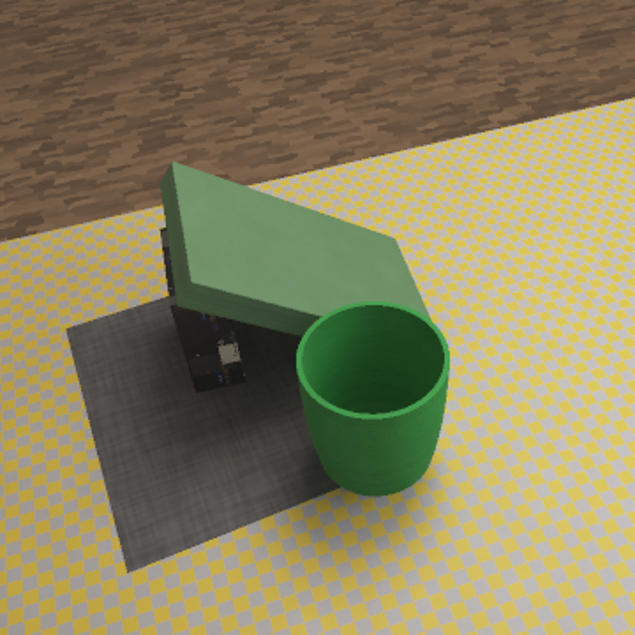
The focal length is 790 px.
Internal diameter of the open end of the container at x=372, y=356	107 mm
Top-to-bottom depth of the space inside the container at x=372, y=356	116 mm
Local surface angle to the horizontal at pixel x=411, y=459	85°
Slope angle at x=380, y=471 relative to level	85°
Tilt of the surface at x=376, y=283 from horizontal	35°
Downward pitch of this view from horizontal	47°
